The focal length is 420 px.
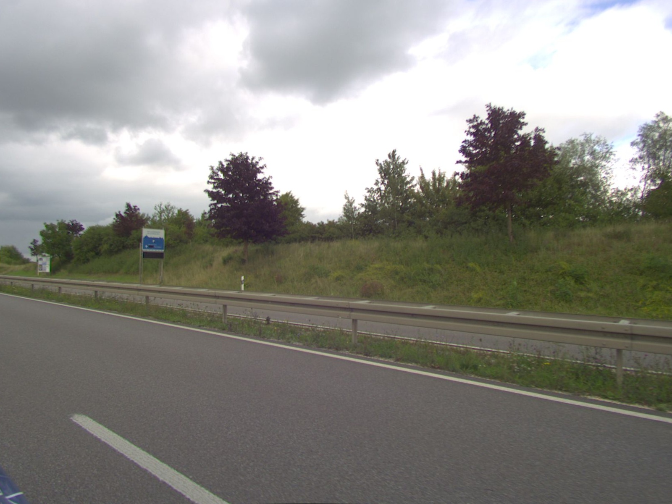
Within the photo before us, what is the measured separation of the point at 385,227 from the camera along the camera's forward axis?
32.9 metres

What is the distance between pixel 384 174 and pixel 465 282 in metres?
16.3

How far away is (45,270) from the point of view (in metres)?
69.3

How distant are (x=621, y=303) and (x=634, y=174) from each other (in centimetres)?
1486

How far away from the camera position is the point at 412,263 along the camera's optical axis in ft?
81.0

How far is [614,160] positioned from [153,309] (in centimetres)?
2846

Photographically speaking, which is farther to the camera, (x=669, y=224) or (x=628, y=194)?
(x=628, y=194)

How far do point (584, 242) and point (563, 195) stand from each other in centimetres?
725

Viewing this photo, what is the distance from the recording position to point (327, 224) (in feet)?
125

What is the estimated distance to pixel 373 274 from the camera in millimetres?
25043

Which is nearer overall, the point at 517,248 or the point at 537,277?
the point at 537,277

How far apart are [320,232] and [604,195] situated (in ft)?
69.0

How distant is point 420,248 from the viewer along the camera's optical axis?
1033 inches

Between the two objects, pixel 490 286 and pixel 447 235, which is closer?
pixel 490 286

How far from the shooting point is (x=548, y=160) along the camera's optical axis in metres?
20.6

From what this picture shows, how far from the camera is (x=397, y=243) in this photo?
1147 inches

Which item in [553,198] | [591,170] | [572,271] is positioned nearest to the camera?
[572,271]

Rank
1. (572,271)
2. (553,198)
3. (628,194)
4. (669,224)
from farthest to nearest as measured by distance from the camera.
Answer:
(553,198) → (628,194) → (669,224) → (572,271)

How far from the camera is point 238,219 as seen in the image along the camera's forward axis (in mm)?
34509

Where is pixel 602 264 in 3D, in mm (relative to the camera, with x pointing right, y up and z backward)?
(11559, -514, -18971)

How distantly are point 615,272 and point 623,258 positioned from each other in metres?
1.28

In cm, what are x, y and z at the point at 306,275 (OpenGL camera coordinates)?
(-194, -146, -2706)

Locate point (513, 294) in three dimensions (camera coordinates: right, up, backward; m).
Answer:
(7.87, -1.82, -19.16)
